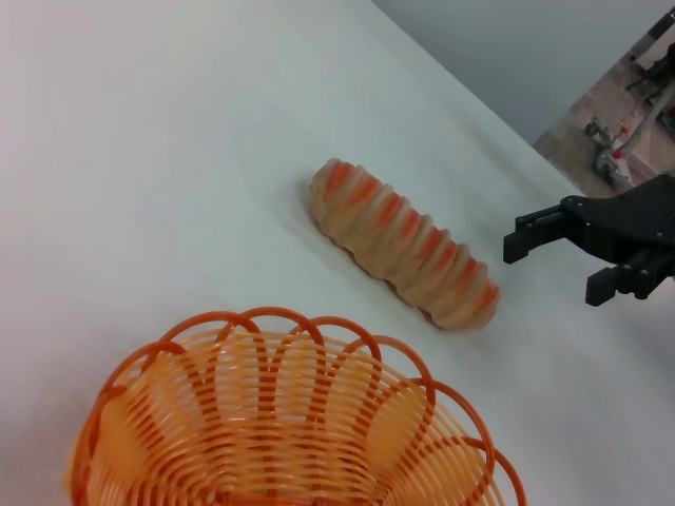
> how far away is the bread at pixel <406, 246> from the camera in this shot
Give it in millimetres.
374 millimetres
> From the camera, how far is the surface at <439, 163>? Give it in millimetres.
567 millimetres
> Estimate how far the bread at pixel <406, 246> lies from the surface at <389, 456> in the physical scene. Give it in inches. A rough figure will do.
6 inches
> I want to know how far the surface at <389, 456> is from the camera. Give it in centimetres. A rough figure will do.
26 centimetres
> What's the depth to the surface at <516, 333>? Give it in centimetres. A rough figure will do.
44 centimetres
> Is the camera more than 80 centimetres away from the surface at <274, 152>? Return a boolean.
false
